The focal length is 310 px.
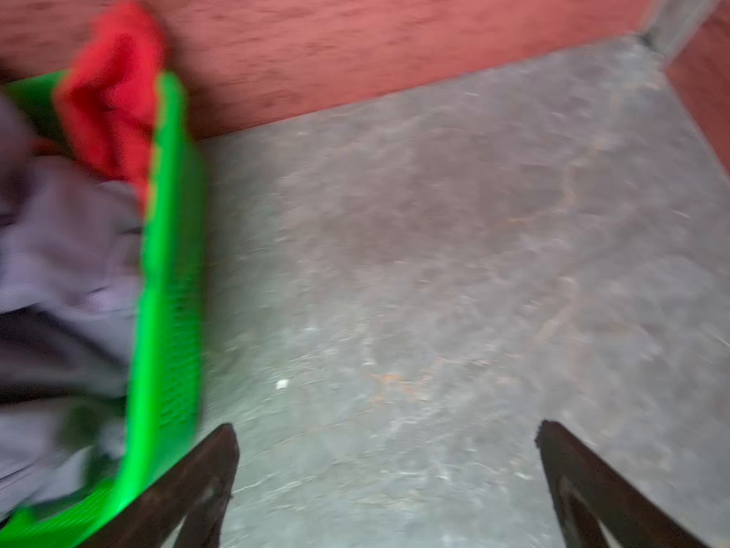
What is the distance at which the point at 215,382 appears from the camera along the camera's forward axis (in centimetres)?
30.0

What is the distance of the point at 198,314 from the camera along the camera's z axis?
0.313 meters

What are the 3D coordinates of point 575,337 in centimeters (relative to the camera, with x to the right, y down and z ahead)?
(18.0, 5.0, 25.0)

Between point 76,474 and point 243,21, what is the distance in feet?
1.202

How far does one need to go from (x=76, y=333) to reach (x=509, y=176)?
1.252ft

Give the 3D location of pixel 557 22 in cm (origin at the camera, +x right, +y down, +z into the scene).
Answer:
(22.6, -27.4, 34.0)

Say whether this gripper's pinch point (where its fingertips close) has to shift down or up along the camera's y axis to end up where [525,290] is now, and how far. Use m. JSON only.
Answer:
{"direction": "up", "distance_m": 0.036}

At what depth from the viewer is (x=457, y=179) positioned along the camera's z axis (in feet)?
1.031

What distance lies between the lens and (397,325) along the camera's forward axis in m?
0.282

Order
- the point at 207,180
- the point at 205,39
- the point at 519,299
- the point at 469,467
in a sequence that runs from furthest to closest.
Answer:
the point at 207,180, the point at 205,39, the point at 519,299, the point at 469,467

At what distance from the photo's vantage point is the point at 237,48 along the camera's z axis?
32.0 cm

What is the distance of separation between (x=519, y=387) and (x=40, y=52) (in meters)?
0.508

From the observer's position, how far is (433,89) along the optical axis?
0.356 metres

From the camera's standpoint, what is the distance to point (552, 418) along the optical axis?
0.237 metres

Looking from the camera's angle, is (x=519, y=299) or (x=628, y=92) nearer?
(x=519, y=299)

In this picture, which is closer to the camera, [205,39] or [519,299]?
[519,299]

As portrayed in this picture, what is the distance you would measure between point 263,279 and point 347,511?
8.13 inches

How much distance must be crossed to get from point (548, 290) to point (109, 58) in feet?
1.378

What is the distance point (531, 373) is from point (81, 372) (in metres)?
0.336

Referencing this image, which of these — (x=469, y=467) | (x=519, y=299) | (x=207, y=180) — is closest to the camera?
(x=469, y=467)

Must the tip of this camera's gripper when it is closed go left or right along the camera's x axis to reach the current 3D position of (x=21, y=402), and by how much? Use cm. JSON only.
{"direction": "left", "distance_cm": 20.7}

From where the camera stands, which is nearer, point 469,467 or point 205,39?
point 469,467

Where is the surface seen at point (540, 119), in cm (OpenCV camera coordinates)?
(19.2, -15.6, 31.9)

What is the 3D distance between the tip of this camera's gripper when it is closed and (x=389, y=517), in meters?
0.194

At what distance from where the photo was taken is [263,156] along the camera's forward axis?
14.55 inches

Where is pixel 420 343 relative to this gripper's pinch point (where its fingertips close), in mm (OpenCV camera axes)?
(44, 8, 178)

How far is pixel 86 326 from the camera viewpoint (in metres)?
0.226
